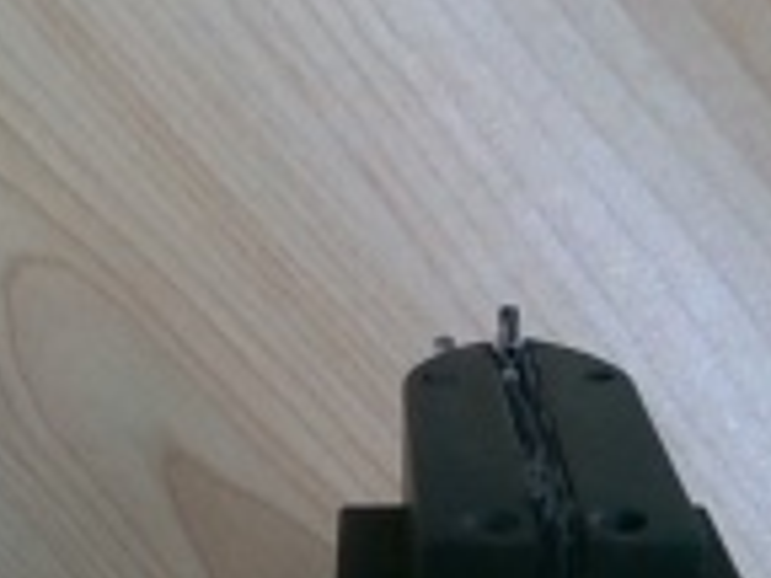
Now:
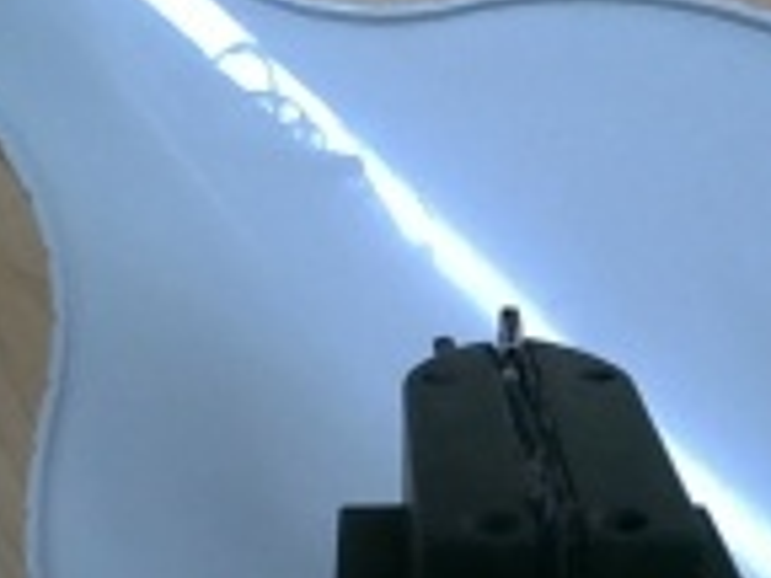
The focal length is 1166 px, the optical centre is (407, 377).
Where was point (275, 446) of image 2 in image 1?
out of view
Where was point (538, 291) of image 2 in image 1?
out of view
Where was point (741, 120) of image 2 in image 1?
out of view
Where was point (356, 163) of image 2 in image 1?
out of view
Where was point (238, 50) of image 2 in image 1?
out of view
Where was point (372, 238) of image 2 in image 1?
out of view
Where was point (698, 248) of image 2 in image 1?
out of view
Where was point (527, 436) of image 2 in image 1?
on the gripper
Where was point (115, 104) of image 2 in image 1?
out of view
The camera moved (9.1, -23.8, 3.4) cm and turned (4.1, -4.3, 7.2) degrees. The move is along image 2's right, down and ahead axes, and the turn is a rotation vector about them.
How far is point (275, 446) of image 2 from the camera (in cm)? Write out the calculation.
Match in image 1: out of view, so can't triangulate
Depth by eye ≈ 17.9 cm
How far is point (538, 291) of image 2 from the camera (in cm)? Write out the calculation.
Match in image 1: out of view, so can't triangulate
Depth by eye ≈ 18.1 cm
